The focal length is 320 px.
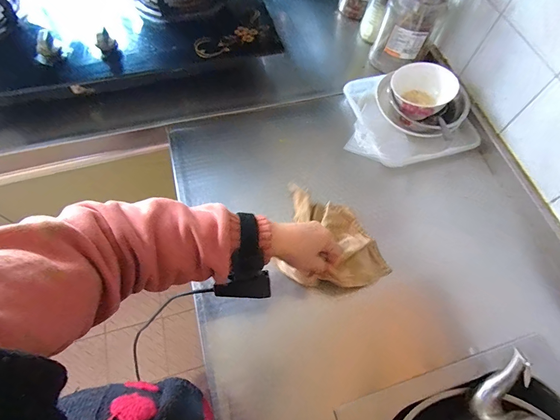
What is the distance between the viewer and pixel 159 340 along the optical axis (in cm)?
112.4

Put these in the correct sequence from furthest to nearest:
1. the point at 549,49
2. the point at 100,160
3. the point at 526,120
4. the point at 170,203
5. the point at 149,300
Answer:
the point at 149,300, the point at 100,160, the point at 526,120, the point at 549,49, the point at 170,203

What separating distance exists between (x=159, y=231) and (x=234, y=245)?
7.8 centimetres

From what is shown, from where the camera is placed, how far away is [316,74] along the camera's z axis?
69.1cm

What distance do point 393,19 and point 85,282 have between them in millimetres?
699

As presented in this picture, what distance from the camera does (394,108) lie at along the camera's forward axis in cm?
62.7

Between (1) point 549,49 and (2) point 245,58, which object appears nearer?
(1) point 549,49

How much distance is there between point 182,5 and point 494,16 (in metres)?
0.57

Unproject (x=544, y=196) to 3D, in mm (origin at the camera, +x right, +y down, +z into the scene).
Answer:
(442, -22, 538)

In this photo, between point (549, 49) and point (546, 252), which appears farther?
point (546, 252)

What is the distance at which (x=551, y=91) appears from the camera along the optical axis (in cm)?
49.1

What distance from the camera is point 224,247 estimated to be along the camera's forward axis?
0.34m

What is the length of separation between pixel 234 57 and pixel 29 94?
363 millimetres

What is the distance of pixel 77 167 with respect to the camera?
0.68m

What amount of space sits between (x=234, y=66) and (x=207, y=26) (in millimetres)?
99

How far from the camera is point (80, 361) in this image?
108.6 centimetres

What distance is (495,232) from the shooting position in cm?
63.0

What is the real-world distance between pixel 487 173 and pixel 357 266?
0.34 metres

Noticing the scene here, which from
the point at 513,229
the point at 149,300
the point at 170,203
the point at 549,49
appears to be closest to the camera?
the point at 170,203

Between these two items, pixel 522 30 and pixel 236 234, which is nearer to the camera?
pixel 236 234

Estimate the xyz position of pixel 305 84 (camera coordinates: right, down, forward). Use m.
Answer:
(0.053, -0.265, 0.683)

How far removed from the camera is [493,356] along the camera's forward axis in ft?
1.55

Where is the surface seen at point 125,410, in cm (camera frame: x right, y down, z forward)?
(-16.5, 21.4, 34.3)
